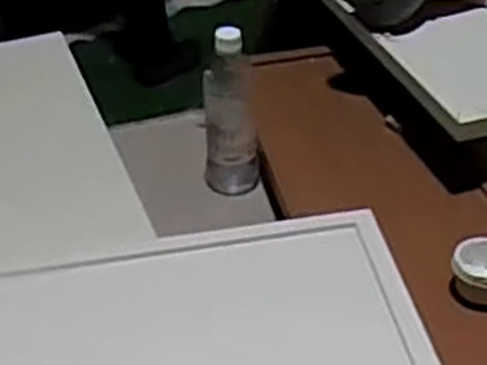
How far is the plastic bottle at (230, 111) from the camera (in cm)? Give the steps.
Edge pixels: (228, 25), (232, 196)
Physical size: about 20.2 cm
Size in the image = sqrt((232 - 228)^2 + (196 - 25)^2) = 171 px
Focal length: about 880 px
Depth = focal length * physical size / size in the image = 880 * 20.2 / 171 = 104.0 cm
